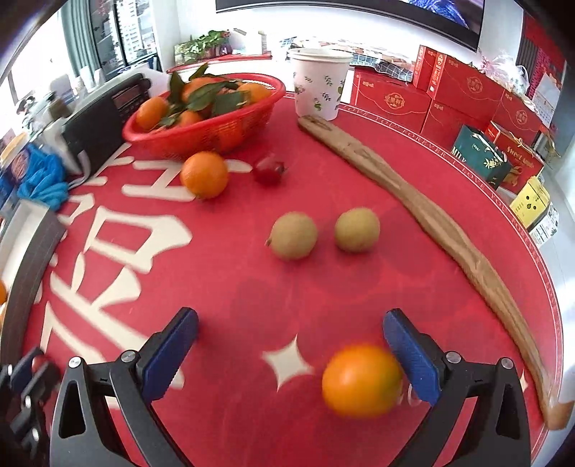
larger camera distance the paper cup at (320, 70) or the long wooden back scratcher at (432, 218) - The paper cup.
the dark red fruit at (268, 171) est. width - 2.2 cm.
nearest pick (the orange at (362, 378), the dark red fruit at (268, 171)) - The orange.
